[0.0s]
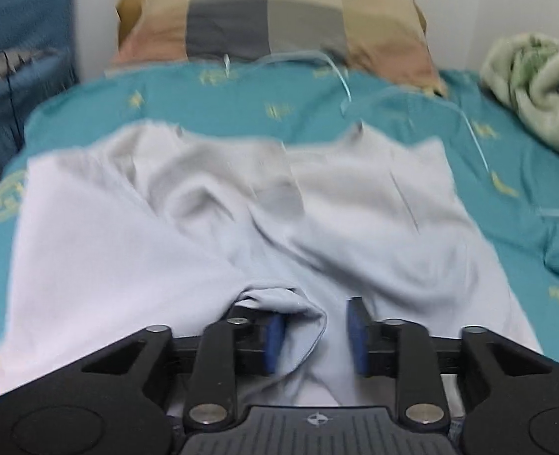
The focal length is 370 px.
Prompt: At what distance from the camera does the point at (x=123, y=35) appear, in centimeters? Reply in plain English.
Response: The range from the camera to the point at (x=123, y=35) is 76.7 cm.

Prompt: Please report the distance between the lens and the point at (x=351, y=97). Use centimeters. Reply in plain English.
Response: The range from the camera to the point at (x=351, y=97) is 52.3 cm.

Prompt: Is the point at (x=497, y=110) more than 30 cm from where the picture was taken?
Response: yes

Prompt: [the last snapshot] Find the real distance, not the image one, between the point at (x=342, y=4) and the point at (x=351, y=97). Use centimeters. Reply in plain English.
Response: A string stretched from the point at (x=342, y=4) to the point at (x=351, y=97) would measure 35.8 cm.

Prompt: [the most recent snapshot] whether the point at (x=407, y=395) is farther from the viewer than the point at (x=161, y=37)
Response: no

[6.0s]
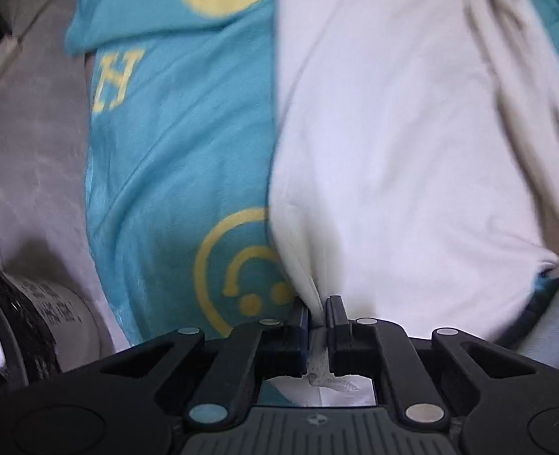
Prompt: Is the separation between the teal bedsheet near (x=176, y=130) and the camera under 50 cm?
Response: yes

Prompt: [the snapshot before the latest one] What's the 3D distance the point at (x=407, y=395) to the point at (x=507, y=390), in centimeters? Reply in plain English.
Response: The 3D distance between the point at (x=407, y=395) and the point at (x=507, y=390) comes to 2.1 cm.

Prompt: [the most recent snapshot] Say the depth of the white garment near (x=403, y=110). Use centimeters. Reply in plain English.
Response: From the lens, the white garment near (x=403, y=110) is about 22.1 cm away.

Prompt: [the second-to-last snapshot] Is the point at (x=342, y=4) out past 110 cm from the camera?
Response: no

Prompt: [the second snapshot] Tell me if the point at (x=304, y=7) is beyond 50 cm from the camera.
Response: no

